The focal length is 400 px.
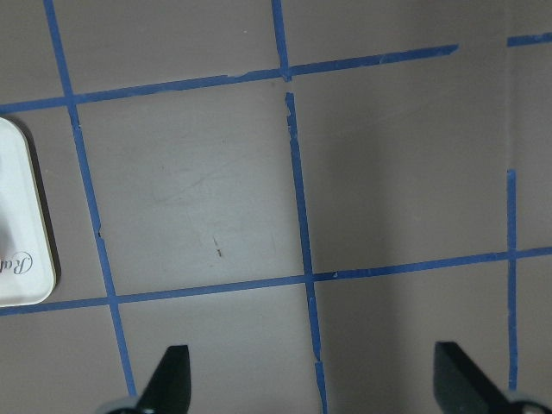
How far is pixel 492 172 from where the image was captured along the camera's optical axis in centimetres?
45.6

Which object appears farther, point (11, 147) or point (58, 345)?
point (58, 345)

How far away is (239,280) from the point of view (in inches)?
19.12

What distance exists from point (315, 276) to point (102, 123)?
30.3 cm

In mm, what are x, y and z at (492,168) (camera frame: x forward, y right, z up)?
(455, 242, 43)

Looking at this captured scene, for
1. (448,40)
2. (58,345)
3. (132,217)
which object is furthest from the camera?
(58,345)

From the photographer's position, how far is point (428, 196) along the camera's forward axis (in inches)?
18.19

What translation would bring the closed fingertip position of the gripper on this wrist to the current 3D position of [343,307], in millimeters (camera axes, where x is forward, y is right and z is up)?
(331, 67, -66)

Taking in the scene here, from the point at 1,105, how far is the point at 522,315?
0.662 meters

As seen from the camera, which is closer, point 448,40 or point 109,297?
point 448,40

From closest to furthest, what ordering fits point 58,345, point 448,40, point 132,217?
point 448,40
point 132,217
point 58,345

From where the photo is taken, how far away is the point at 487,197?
46.2cm

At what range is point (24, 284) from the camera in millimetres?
485

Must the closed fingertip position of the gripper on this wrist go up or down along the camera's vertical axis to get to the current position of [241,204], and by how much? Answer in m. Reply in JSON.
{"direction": "up", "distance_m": 0.060}

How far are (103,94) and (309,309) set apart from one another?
0.346 metres

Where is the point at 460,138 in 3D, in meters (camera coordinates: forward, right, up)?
(0.448, 0.203, 0.076)

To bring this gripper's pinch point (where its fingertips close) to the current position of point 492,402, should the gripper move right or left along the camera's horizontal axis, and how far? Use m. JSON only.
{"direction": "right", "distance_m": 0.047}

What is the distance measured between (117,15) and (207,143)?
6.47 inches

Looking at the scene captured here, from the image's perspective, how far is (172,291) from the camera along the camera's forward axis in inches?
19.26

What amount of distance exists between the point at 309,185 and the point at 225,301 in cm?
17.6

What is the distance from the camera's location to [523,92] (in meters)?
0.437

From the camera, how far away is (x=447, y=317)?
0.492 meters

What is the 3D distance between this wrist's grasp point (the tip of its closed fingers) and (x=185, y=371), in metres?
0.049

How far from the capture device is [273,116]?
44.6cm

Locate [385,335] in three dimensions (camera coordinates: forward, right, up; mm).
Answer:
(498, 131, -161)

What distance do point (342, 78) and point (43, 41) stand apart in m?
0.329

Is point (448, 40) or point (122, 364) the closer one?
point (448, 40)
